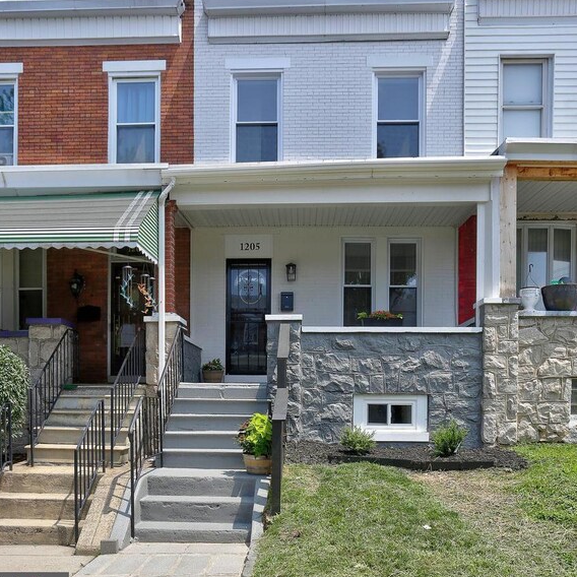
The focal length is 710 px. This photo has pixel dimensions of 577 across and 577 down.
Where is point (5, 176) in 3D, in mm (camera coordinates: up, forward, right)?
(1660, 10515, -4184)

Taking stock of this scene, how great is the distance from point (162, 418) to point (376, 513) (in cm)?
336

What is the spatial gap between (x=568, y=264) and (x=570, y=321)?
295 centimetres

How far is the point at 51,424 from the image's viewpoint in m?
9.60

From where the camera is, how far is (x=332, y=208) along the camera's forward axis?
35.9 feet

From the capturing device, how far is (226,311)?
12.1 meters

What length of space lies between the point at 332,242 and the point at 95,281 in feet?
13.4

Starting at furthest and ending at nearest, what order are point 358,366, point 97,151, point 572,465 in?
point 97,151 > point 358,366 > point 572,465

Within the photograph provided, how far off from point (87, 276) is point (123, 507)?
5503 mm

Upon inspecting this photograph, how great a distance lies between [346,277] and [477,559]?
710 centimetres

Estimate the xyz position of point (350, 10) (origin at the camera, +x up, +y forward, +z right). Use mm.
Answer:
(4478, 11432, 1007)

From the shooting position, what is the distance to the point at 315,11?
1147cm

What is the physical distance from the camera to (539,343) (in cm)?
956

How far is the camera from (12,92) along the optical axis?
11.9m

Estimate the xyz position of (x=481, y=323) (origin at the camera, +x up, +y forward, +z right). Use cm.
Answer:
(-47, 960, 259)

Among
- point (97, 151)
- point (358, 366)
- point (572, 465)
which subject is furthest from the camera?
point (97, 151)

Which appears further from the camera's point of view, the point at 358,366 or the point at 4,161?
the point at 4,161

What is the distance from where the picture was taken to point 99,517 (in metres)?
7.25

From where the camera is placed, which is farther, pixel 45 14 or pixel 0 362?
pixel 45 14

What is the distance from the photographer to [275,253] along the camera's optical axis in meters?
12.2

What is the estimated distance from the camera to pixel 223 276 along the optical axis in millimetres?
12147

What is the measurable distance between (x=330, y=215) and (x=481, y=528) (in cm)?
622

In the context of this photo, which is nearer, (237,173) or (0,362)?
(0,362)
